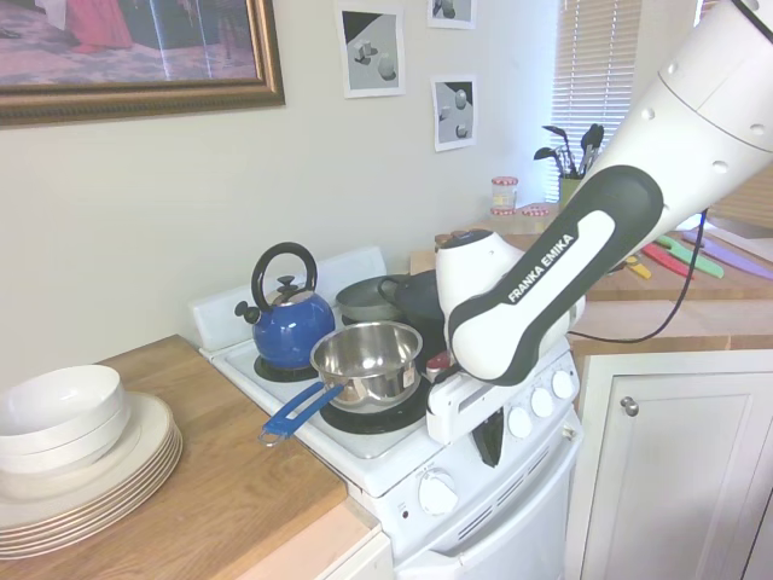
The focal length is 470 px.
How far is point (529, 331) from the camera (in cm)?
43.6
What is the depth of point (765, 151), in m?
0.342
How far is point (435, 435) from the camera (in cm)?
61.1
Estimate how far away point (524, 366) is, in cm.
45.7
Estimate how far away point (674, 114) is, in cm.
35.1
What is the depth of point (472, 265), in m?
0.557
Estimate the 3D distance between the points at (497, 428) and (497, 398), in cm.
5.5
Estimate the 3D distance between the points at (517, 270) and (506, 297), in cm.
2.8
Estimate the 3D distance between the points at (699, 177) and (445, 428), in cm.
38.9
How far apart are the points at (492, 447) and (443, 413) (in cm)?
14.0
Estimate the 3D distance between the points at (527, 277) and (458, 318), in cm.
9.0
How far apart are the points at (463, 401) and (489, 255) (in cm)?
19.6
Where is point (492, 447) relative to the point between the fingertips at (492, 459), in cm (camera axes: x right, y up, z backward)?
-0.5, 2.6, 2.4
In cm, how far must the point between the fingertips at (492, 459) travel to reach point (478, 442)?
4.1
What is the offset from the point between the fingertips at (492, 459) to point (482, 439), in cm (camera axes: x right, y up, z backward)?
-2.0, 4.0, 2.9
